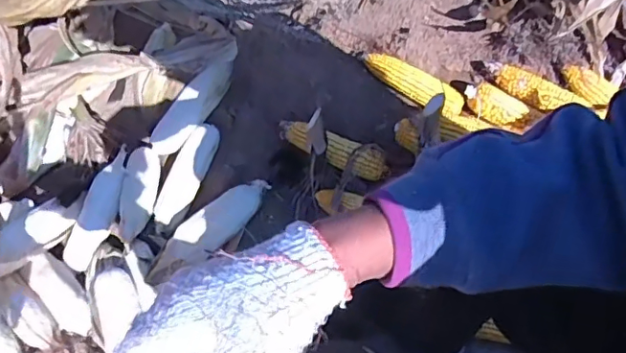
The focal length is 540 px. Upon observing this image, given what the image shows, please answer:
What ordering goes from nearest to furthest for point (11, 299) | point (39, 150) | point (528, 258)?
point (528, 258) < point (11, 299) < point (39, 150)

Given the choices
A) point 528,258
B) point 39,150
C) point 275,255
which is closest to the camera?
point 275,255

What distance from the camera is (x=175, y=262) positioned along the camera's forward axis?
2.615 ft

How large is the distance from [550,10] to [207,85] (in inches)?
24.35

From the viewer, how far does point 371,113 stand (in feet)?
2.988

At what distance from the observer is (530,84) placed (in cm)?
87.1

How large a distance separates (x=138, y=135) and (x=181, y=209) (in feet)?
0.603

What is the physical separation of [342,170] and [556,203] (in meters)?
0.593

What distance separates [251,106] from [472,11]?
462mm

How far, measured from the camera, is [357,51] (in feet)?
3.230

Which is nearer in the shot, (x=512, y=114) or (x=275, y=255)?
(x=275, y=255)

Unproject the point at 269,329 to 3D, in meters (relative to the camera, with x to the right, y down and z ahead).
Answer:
(-0.022, 0.077, 0.271)

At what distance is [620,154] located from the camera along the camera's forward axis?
1.020 ft

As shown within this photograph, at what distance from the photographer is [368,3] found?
3.440 feet

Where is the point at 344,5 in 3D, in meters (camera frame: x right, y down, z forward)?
(0.059, -0.325, 1.023)

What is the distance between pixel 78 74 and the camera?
2.516ft

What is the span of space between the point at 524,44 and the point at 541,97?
0.110 m

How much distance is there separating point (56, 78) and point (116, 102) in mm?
166

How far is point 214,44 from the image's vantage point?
691 millimetres

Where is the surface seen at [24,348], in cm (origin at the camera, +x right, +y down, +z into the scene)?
(-40.2, 23.9, 74.9)

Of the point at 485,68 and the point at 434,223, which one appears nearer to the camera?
the point at 434,223

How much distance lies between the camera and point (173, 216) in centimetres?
87.3

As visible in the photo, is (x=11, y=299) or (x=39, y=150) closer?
(x=11, y=299)
